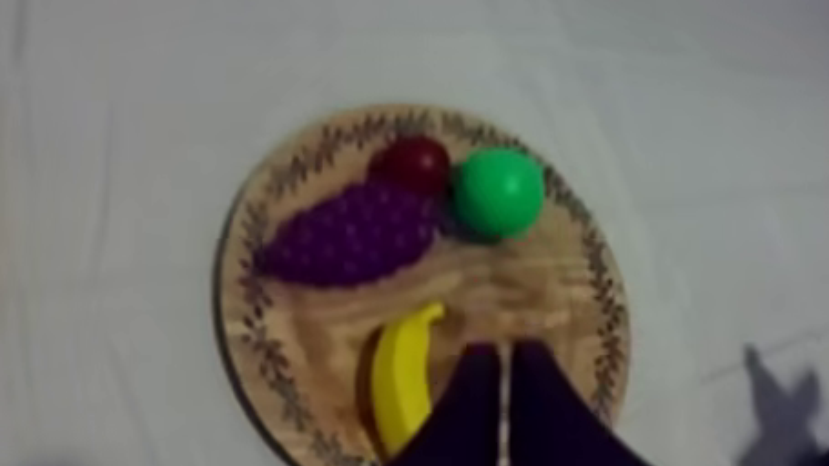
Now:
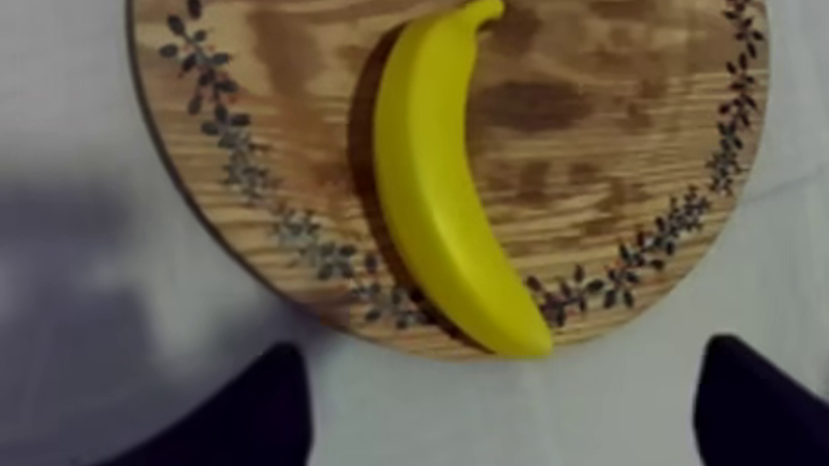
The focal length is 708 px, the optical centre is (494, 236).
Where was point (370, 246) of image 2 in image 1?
[373, 457]
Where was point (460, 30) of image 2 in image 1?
[418, 324]
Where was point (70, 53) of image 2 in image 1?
[179, 333]
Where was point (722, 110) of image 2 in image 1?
[597, 362]
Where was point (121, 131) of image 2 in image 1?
[214, 384]
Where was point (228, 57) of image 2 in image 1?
[280, 342]
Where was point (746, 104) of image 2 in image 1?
[614, 356]
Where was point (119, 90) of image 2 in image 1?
[212, 359]
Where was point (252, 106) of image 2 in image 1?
[296, 372]
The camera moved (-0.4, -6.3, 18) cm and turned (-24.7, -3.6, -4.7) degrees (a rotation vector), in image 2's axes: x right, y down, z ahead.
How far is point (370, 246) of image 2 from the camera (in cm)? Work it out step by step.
Match in image 1: (373, 457)
Lens distortion: too large to triangulate
Depth ≈ 28.6 cm
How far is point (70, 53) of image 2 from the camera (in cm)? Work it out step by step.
Match in image 1: (179, 333)
Lens distortion: too large to triangulate
Depth ≈ 23.9 cm
